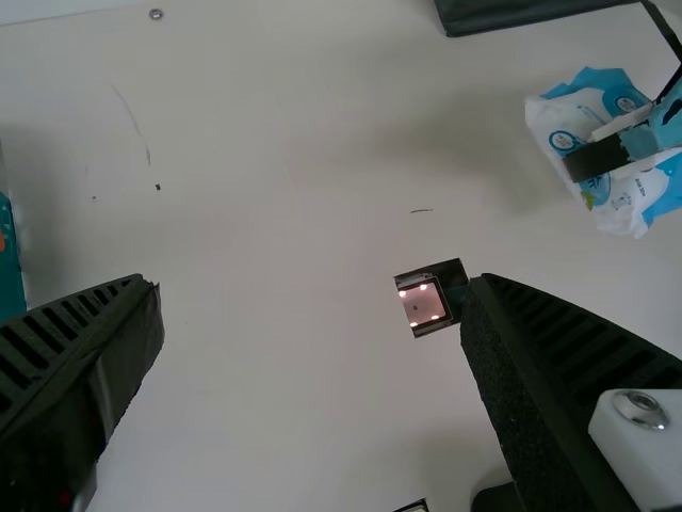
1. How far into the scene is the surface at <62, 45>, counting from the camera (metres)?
From the look of it, the surface at <62, 45> is 0.427 m from the camera.
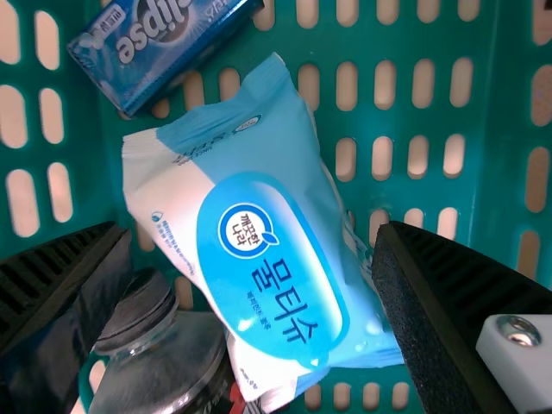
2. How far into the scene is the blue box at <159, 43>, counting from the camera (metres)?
From the look of it, the blue box at <159, 43> is 0.138 m from the camera.
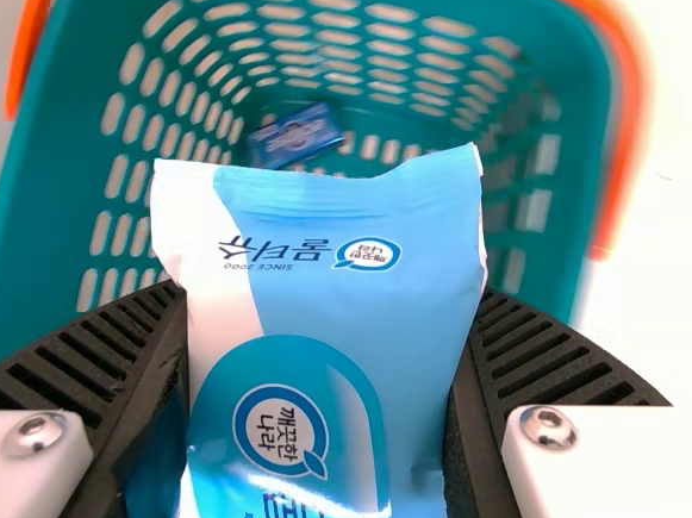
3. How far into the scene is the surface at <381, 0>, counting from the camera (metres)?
From the look of it, the surface at <381, 0> is 0.251 m from the camera.
